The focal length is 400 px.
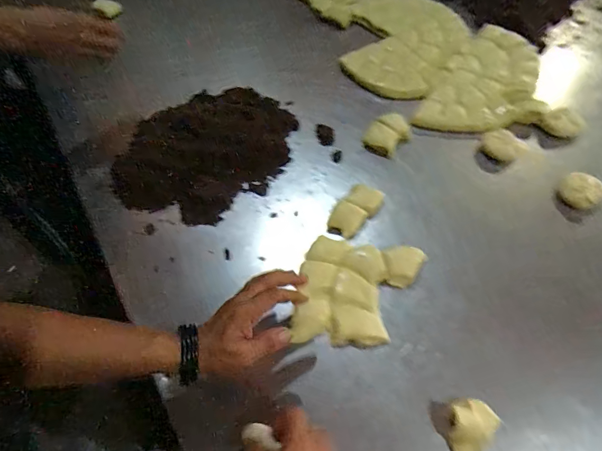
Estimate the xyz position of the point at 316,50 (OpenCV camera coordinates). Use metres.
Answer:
(0.034, -0.382, 0.874)

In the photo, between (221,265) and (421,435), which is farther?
(221,265)

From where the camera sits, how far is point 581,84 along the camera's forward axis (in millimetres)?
751

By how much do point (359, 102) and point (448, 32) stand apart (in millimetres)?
253

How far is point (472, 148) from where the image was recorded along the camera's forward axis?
0.66m

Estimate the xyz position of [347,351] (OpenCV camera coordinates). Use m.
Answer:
(0.058, 0.157, 0.499)

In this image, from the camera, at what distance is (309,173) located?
26.07 inches

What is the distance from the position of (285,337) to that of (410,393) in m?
0.17

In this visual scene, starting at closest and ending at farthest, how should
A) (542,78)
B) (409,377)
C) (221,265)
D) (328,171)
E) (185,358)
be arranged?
(185,358) → (409,377) → (221,265) → (328,171) → (542,78)

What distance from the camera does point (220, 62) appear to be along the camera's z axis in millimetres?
815

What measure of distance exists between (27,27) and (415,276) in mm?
660

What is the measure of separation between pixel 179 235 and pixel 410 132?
1.357ft

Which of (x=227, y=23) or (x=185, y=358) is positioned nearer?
(x=185, y=358)

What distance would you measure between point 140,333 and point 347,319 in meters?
0.25

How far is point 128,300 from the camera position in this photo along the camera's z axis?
1.832ft

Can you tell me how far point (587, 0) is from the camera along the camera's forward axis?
853 millimetres

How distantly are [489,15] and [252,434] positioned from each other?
4.235 ft

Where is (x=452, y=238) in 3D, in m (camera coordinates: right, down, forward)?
(0.216, 0.019, 0.573)

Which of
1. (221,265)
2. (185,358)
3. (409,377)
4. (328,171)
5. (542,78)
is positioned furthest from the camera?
(542,78)

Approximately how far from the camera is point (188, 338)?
17.02 inches

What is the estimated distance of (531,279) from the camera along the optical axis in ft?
1.74

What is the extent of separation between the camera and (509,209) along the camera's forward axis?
58.6cm
